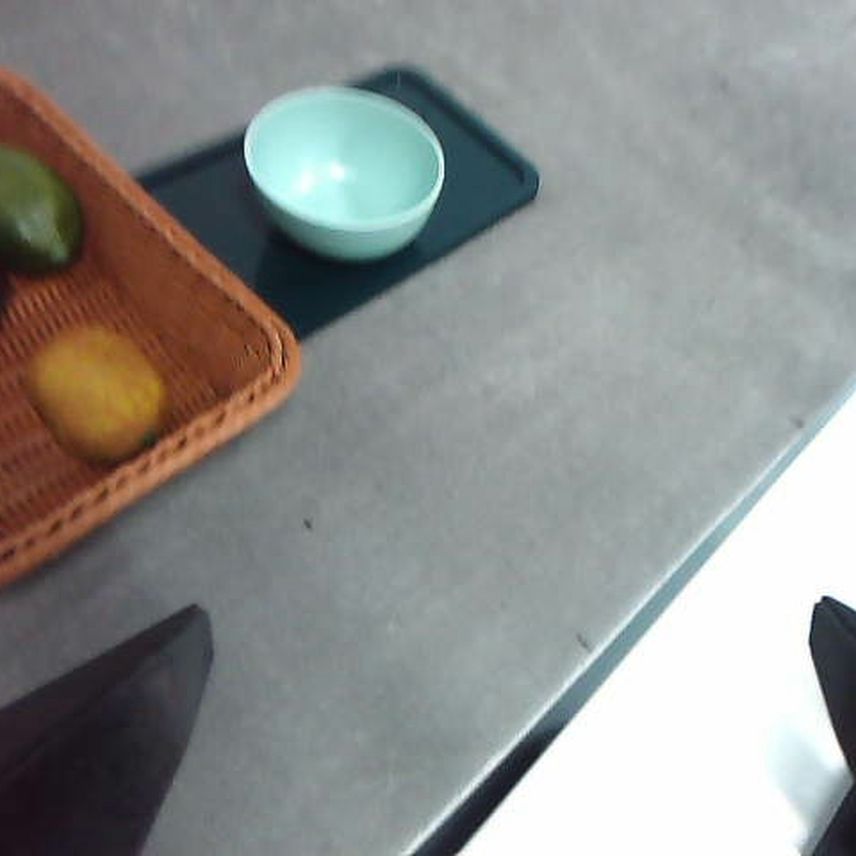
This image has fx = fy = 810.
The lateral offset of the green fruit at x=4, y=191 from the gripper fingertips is 27.1 cm to the left.
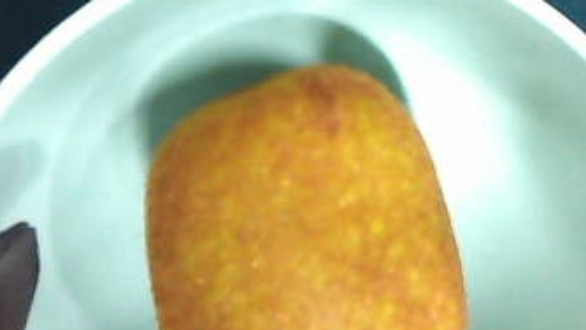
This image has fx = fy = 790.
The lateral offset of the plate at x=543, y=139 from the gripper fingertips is 4.4 cm to the right.
